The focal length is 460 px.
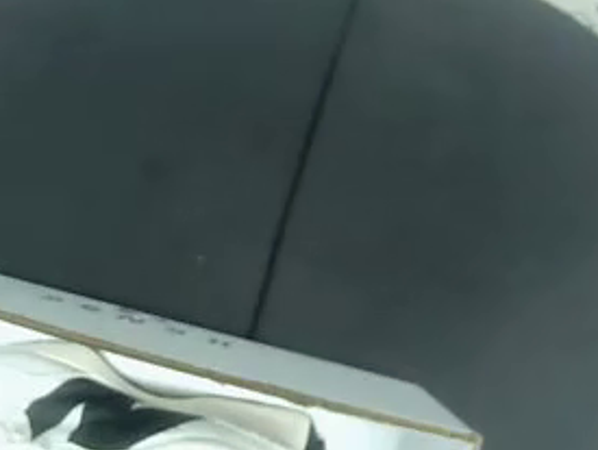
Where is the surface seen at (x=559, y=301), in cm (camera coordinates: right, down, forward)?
(19.7, 4.7, 30.5)

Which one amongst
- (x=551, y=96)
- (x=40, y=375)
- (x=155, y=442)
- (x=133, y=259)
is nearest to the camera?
(x=155, y=442)

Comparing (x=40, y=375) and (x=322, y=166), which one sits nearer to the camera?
(x=40, y=375)

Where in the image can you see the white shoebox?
(235, 364)

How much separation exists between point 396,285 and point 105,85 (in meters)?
0.249

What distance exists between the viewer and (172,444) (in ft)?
0.661

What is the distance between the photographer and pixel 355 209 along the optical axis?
0.303m

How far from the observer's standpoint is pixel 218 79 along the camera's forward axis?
1.012 ft

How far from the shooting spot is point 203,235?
0.972ft

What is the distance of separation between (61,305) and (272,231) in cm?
14.0

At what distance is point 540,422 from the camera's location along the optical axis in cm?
29.4

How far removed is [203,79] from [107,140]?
78 millimetres

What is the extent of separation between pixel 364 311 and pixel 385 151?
4.33 inches

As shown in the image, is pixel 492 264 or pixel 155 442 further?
pixel 492 264

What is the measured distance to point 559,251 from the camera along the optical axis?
0.309 m

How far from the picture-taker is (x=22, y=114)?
0.300 metres

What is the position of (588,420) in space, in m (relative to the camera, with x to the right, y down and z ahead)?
(0.241, 0.143, 0.297)

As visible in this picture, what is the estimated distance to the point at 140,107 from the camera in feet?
0.997
